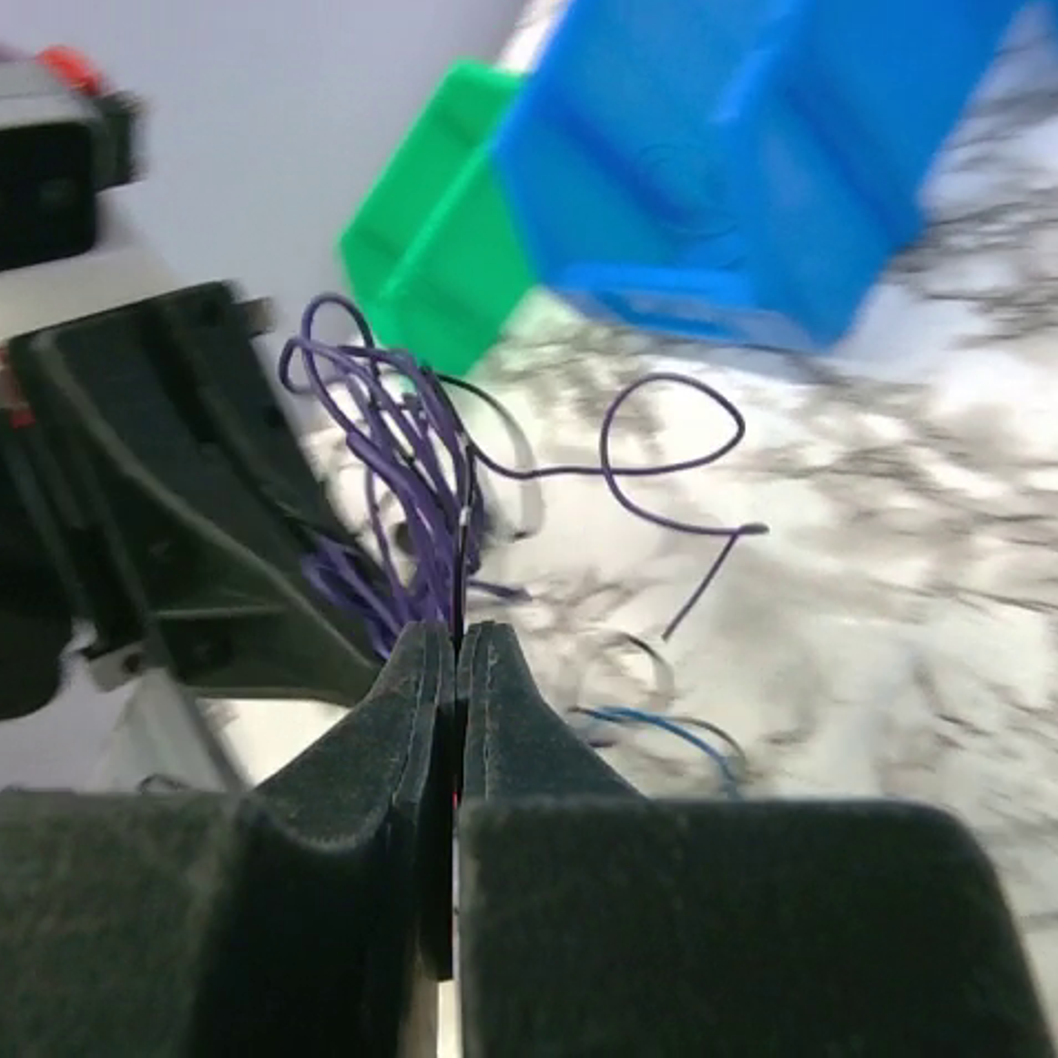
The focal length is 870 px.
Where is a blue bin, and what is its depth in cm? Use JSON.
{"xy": [795, 138], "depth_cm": 28.8}
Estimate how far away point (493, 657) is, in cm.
12.0
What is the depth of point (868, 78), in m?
0.301
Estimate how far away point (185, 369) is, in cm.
22.1
